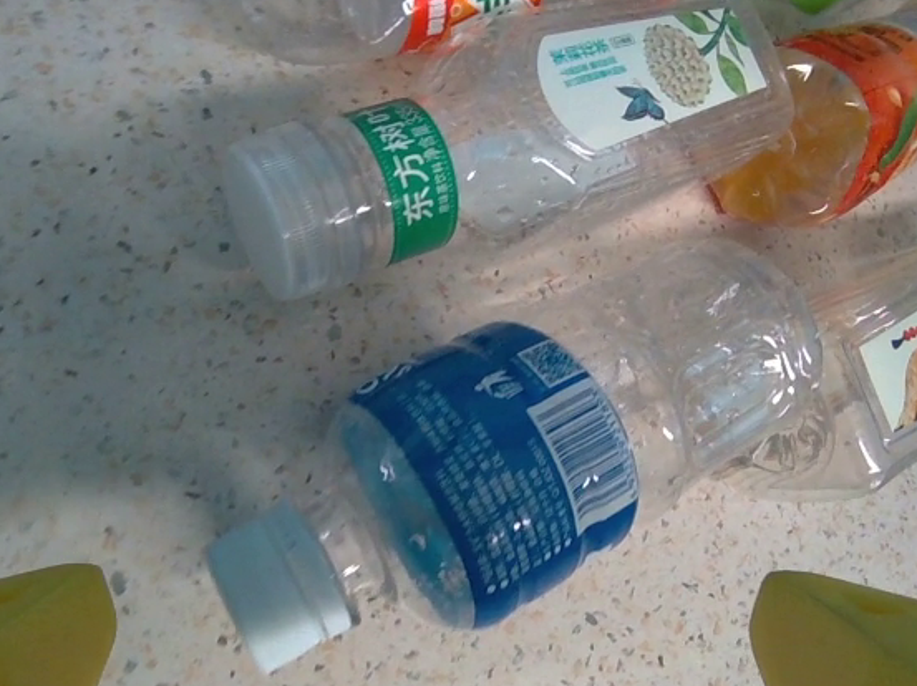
The blue-labelled bottle at pixel 504,456 within 2 centimeters of the fingers' ends? Write 1 for yes and 0 for no.

0

